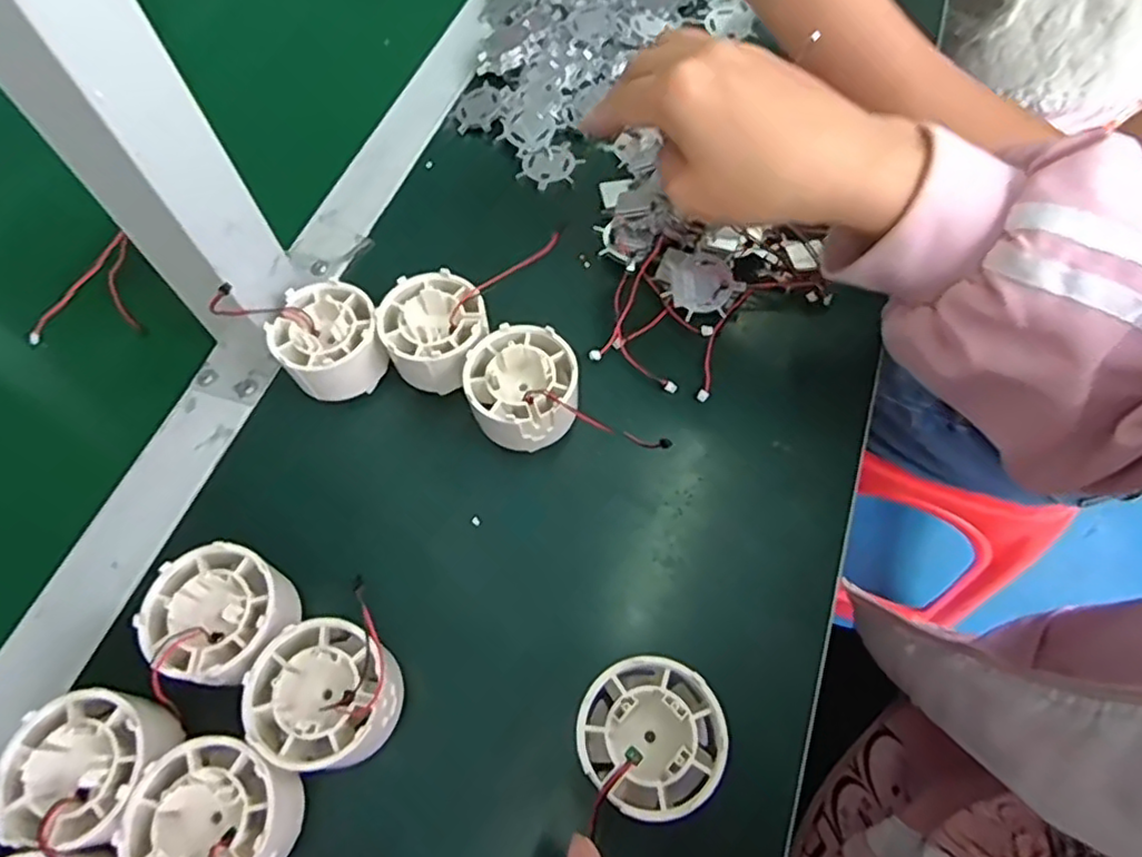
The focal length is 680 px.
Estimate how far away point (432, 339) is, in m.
0.322
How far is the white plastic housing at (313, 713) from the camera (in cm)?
26.5
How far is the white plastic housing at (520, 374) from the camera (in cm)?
32.2
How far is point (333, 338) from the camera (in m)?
0.324
